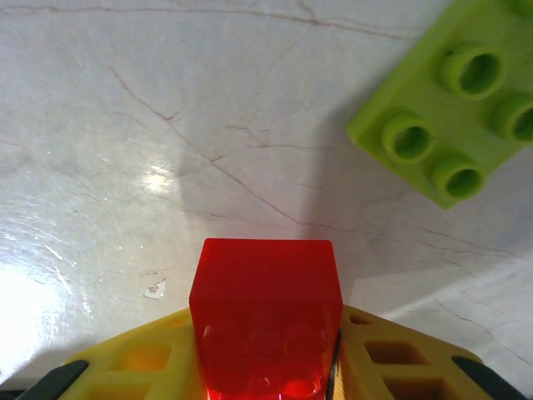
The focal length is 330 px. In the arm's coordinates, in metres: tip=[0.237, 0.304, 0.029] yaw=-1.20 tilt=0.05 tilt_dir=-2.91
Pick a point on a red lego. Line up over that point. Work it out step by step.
Red lego: at (265, 300)
Where the gripper would land: (267, 324)
Error right in the image ~ 0.000 m
Error up in the image ~ 0.025 m
Image right, in the arm's axes = (cos(yaw), sin(yaw)) = (cos(-1.20), sin(-1.20)) = (0.362, -0.932)
Image up, in the arm's axes = (-sin(yaw), cos(yaw)) = (0.932, 0.362)
Move = error right * image right + error up * image up = 0.000 * (0.362, -0.932) + 0.025 * (0.932, 0.362) = (0.023, 0.009) m
New position = tip + move = (0.237, 0.304) + (0.023, 0.009) = (0.260, 0.313) m
Distance to move = sqrt(0.023**2 + 0.009**2) = 0.025 m
Lined up before the move (within 0.02 m)? 0.025 >= 0.02, so no
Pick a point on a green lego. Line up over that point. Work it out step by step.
Green lego: at (450, 114)
Where the gripper would land: (267, 324)
Error right in the image ~ 0.038 m
Error up in the image ~ 0.058 m
Image right, in the arm's axes = (cos(yaw), sin(yaw)) = (cos(-1.20), sin(-1.20)) = (0.362, -0.932)
Image up, in the arm's axes = (-sin(yaw), cos(yaw)) = (0.932, 0.362)
Move = error right * image right + error up * image up = 0.038 * (0.362, -0.932) + 0.058 * (0.932, 0.362) = (0.068, -0.014) m
New position = tip + move = (0.237, 0.304) + (0.068, -0.014) = (0.305, 0.290) m
Distance to move = sqrt(0.068**2 + (-0.014)**2) = 0.069 m
Lined up before the move (within 0.02 m)? 0.069 >= 0.02, so no
